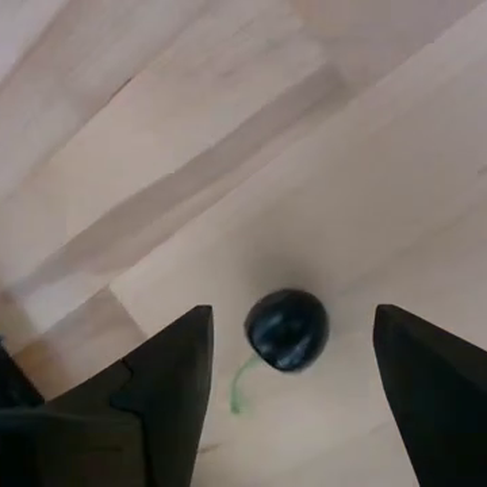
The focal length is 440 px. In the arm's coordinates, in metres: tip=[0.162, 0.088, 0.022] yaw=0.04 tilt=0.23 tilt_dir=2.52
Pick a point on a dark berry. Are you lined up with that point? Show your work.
Dark berry: at (286, 332)
Where the gripper would land: (291, 294)
Error right in the picture ≈ -0.001 m
Error up in the picture ≈ -0.010 m
Picture right, in the arm's axes = (cos(yaw), sin(yaw)) = (cos(0.04), sin(0.04)) = (0.999, 0.040)
Picture up, in the arm's axes = (-sin(yaw), cos(yaw)) = (-0.040, 0.999)
Move = error right × picture right + error up × picture up = -0.001 × (0.999, 0.040) + (-0.010) × (-0.040, 0.999) = (-0.001, -0.010) m
Goal = tip + move = (0.162, 0.088) + (-0.001, -0.010) = (0.161, 0.078) m
Distance to move = √((-0.001)² + (-0.010)²) = 0.010 m
Lined up (within 0.02 m)? 0.010 < 0.02, so yes
